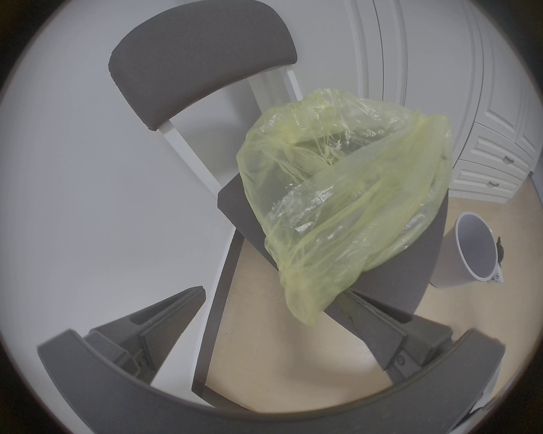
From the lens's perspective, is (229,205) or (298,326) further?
(298,326)

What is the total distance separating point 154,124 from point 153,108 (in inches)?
1.03

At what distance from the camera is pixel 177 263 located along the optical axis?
42.7 centimetres

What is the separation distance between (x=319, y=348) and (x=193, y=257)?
572mm

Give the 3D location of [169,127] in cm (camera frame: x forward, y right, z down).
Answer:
(19.5, -17.5, -15.4)

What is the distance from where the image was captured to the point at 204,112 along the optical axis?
0.435 meters

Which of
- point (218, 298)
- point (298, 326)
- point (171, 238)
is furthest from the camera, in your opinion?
point (218, 298)

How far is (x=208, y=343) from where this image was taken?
48.4 cm

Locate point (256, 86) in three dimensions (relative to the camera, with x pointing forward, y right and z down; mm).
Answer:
(380, -50, -427)

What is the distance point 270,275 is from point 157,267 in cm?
44.6

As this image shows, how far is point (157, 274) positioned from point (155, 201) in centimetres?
21.9

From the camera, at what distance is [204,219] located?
535mm

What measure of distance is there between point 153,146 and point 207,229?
35.0 centimetres

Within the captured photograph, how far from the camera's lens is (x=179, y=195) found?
1.397ft

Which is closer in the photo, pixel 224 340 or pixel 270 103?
pixel 270 103

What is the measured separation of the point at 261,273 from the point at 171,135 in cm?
60.9

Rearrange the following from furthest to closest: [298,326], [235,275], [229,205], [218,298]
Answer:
1. [235,275]
2. [218,298]
3. [298,326]
4. [229,205]

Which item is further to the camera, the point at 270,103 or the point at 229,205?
the point at 270,103

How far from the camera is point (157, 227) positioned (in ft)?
1.191

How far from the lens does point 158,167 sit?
0.328 m

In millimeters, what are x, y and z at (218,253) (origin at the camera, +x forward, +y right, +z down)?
(605, -230, 156)

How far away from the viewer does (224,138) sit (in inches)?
21.56

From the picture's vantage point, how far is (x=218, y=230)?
1.997 ft
